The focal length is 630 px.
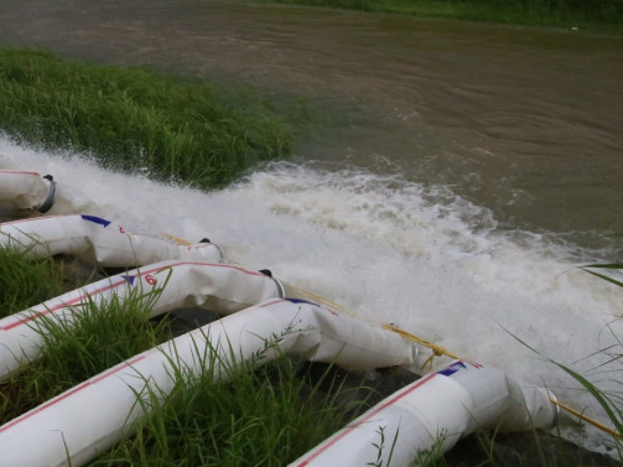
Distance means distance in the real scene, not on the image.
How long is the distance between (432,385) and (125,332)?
115 centimetres

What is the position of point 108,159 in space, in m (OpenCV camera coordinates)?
(-1.84, -0.67, 5.53)

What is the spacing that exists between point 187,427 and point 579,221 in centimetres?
422

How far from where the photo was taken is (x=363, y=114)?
7.75m

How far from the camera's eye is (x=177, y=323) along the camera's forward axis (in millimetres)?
2891

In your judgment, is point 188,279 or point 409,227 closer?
point 188,279

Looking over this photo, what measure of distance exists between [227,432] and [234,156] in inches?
160

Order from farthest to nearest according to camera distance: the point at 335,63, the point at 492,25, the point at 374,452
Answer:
the point at 492,25
the point at 335,63
the point at 374,452

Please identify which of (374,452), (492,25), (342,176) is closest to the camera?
(374,452)

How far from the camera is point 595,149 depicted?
6862 millimetres

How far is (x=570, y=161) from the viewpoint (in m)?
6.51

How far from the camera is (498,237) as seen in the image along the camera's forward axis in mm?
4962

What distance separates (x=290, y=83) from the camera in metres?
9.01

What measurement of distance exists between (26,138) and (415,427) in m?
4.90

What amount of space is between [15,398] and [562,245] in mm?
3976

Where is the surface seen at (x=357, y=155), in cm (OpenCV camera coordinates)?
(45, -79, 647)

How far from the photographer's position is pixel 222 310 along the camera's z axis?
299 cm

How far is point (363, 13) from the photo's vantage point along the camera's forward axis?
15.6 meters

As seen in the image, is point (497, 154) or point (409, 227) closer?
point (409, 227)

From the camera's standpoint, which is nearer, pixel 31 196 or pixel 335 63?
pixel 31 196

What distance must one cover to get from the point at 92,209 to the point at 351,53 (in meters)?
7.56

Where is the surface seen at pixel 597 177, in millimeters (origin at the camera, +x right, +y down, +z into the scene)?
(2622, -518, 6159)

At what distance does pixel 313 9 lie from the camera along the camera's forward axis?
16.1 meters
